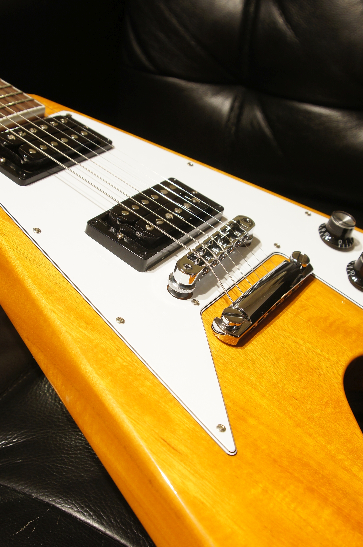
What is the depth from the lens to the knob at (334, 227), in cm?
46.1
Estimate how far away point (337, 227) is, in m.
0.453
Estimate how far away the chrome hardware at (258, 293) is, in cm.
39.5
